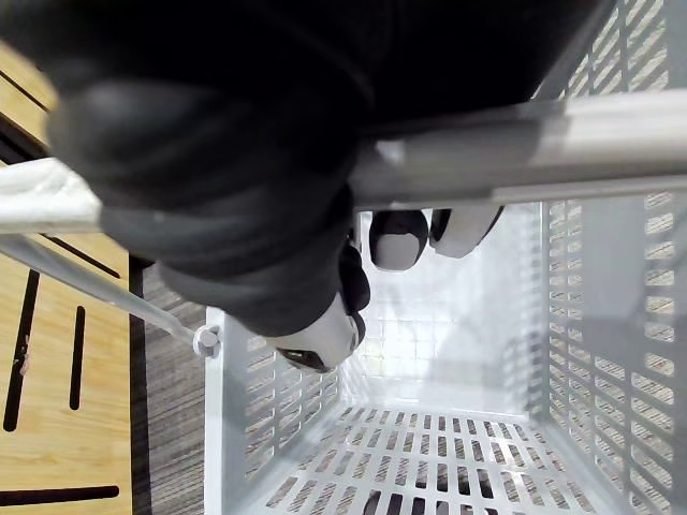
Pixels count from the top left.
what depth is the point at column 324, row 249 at 62mm
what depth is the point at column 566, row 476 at 218mm
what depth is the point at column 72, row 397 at 617mm
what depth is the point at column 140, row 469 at 703mm
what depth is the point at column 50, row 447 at 556mm
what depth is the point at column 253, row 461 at 214mm
